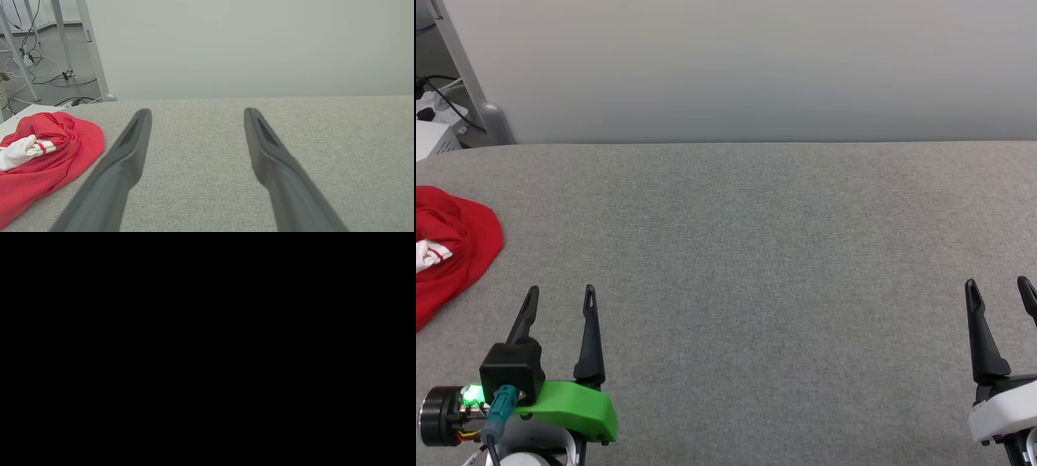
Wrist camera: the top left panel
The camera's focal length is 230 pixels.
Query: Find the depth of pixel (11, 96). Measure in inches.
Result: about 50.2 in
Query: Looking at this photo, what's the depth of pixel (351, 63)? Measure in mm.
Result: about 664 mm
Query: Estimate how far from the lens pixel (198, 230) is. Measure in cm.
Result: about 24.4 cm
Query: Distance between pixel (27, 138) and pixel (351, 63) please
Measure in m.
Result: about 0.759 m
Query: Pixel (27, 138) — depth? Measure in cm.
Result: about 26.1 cm
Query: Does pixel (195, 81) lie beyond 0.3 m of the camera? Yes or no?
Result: yes
